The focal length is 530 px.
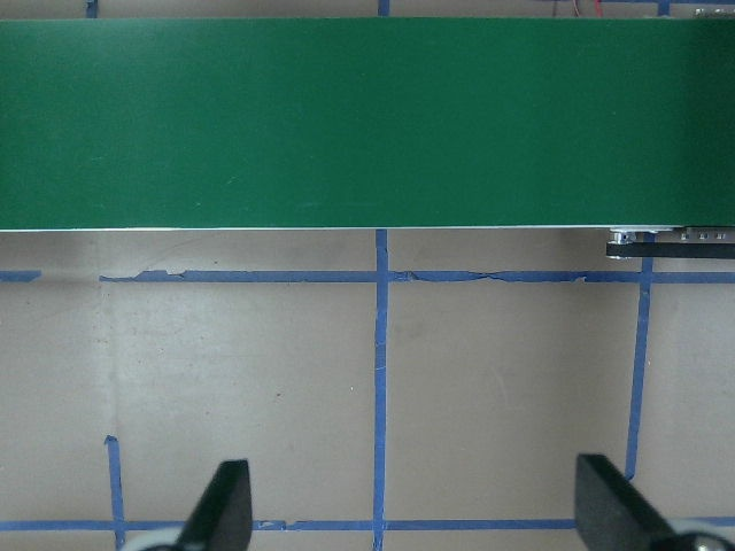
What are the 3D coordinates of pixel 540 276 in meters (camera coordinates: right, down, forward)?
(0.148, 0.004, 0.473)

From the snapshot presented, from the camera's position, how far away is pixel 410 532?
1.664ft

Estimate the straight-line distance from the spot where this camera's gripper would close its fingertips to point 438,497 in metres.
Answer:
0.379

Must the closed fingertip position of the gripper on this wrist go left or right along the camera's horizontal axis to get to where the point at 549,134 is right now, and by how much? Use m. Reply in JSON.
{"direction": "right", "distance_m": 0.117}

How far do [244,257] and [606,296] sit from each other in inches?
12.84

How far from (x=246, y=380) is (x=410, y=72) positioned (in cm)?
30.0

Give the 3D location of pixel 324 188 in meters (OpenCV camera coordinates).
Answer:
(-0.037, -0.061, 0.389)

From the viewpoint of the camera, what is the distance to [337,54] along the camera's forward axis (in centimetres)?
37.9

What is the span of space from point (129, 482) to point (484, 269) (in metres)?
0.385

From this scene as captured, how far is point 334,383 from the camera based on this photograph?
48.6cm

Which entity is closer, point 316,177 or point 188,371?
point 316,177

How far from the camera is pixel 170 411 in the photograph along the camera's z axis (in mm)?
488

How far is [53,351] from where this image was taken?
1.574ft

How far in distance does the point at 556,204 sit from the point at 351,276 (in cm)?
18.2

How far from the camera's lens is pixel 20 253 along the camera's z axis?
1.530 feet

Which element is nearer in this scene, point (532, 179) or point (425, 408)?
point (532, 179)

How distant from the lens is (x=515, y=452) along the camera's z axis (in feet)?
1.630

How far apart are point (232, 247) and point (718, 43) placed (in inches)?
16.13

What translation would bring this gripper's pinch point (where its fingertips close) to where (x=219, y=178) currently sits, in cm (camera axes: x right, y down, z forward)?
(-12.4, -12.8, 22.8)

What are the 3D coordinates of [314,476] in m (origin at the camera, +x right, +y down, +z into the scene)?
(-0.057, 0.193, 0.498)

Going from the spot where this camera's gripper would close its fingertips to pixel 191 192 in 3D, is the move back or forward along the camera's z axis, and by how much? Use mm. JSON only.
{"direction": "forward", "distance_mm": 229}

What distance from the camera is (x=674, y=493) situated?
504 mm

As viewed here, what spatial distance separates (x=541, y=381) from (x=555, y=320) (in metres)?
0.058

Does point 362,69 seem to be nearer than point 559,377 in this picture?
Yes

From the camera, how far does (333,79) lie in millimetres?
381
